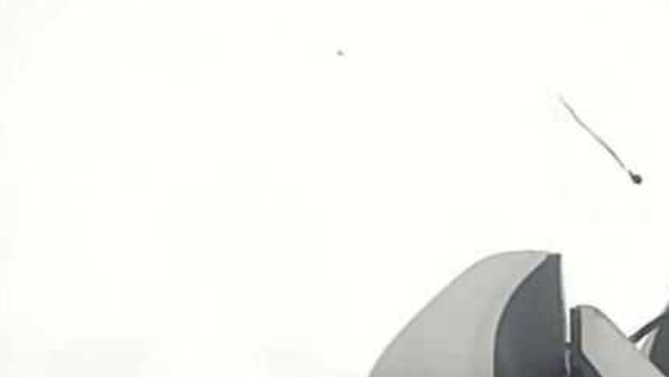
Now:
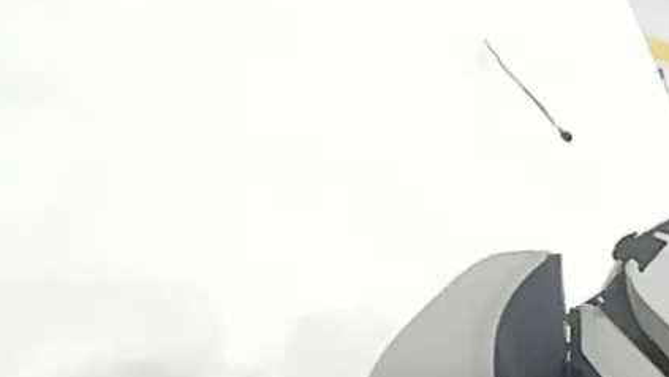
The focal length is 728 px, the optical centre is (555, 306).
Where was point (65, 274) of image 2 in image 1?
[171, 326]
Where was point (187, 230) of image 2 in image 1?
[275, 284]
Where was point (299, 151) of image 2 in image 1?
[375, 208]
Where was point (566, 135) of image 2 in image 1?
[637, 177]
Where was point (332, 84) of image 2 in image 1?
[405, 146]
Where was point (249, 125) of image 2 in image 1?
[329, 188]
